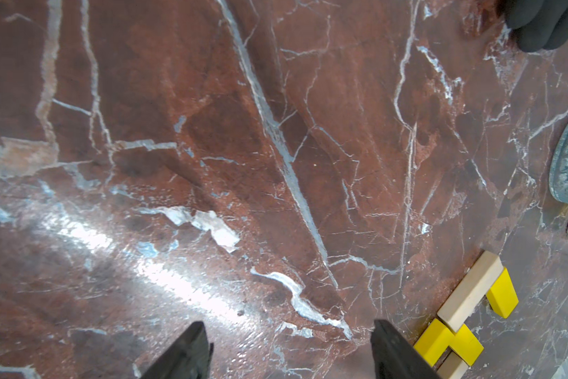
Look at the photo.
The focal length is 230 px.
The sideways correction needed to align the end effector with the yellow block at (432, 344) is 6.1 inches to the right.
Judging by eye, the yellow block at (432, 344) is 10.0 inches from the camera.
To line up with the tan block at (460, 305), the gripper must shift right.
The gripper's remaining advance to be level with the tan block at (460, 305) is 4.6 inches.
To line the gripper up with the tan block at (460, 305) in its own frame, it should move 7.3 inches to the right and 4.8 inches down.
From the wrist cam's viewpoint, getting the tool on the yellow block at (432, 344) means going down.
